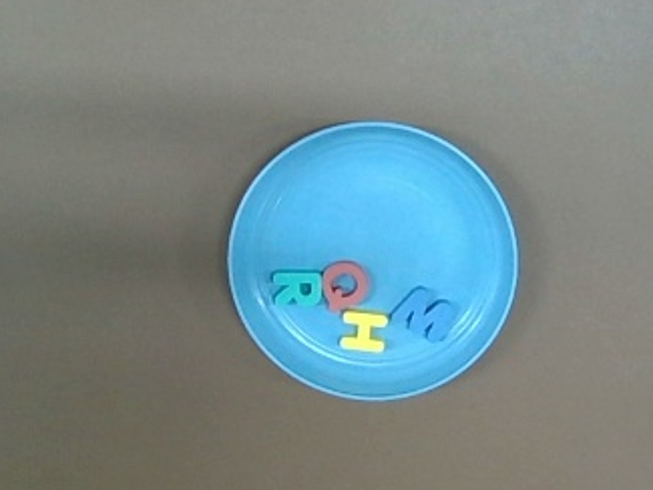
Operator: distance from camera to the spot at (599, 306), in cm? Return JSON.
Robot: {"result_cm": 54.6}
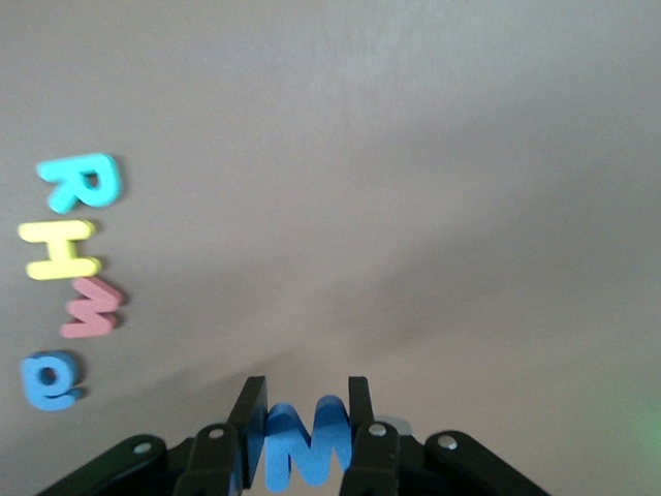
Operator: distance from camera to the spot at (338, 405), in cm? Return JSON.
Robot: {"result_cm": 15.0}
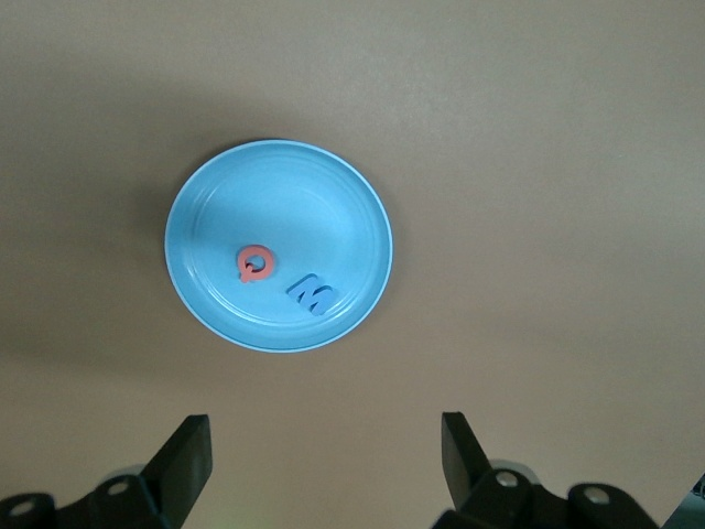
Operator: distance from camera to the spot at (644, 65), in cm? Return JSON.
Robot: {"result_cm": 36.9}
